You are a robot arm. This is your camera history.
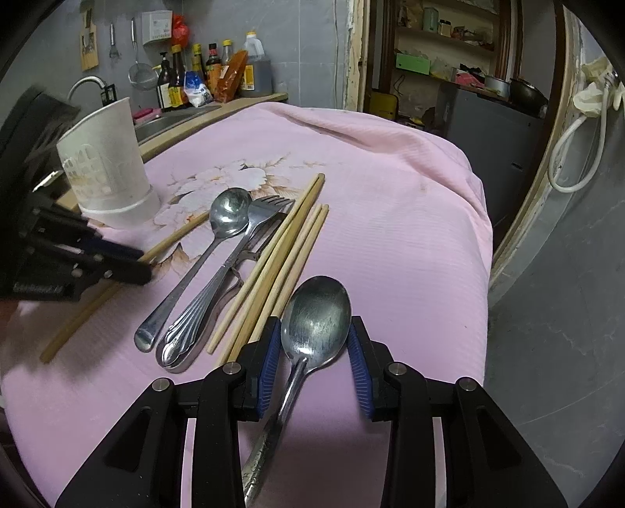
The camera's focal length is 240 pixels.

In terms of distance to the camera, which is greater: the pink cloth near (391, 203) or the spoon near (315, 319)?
The pink cloth
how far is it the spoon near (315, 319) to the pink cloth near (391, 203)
6.0in
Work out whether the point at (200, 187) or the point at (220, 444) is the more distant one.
The point at (200, 187)
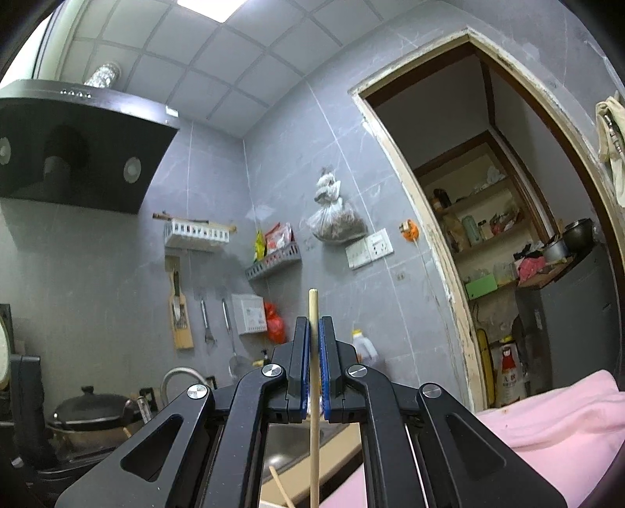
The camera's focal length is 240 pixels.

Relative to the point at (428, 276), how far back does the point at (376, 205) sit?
5.1in
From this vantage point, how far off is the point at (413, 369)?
26.2in
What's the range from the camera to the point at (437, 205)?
70.3in
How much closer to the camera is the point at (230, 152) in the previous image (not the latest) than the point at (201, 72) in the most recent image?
22.3in
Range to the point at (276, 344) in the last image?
38.8in
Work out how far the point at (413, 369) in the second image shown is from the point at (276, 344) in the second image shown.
22.7in
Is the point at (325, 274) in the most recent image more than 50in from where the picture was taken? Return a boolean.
False
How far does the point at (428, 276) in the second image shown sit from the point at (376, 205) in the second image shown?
12.0in
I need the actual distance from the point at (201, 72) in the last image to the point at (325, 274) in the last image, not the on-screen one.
47.5in
